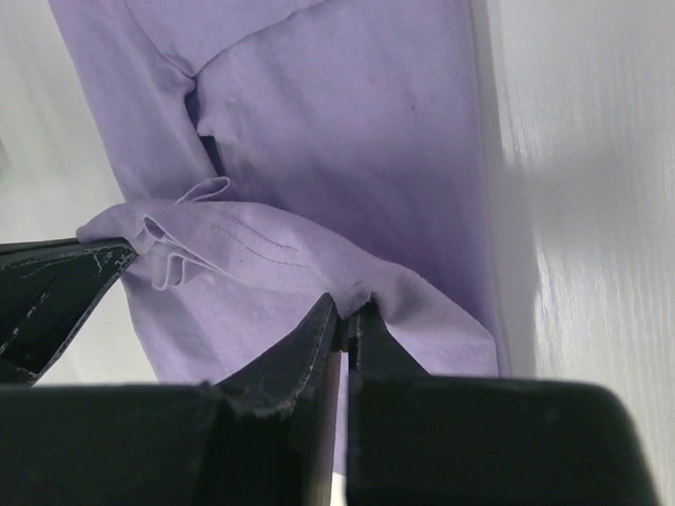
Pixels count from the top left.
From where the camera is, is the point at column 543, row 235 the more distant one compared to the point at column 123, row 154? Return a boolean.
False
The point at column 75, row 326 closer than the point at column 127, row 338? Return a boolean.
True
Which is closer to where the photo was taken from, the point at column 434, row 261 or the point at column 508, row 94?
point at column 508, row 94
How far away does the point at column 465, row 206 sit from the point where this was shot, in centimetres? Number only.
16.8
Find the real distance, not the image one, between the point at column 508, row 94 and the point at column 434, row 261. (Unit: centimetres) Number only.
6.9
